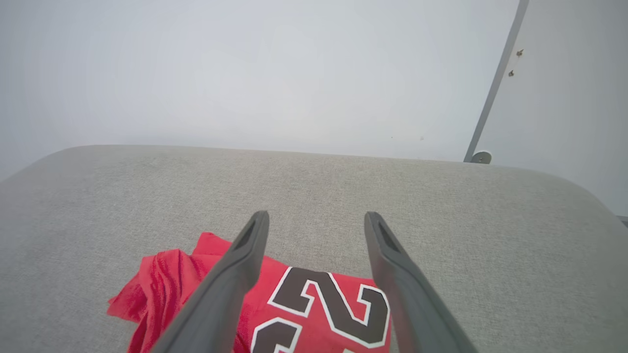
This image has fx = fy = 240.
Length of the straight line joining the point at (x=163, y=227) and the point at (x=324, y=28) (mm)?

425

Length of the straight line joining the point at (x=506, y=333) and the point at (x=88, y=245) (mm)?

439

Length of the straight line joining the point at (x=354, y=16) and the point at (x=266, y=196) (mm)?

353

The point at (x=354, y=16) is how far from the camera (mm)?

418

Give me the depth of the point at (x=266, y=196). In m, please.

0.324

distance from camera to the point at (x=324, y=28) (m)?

0.440

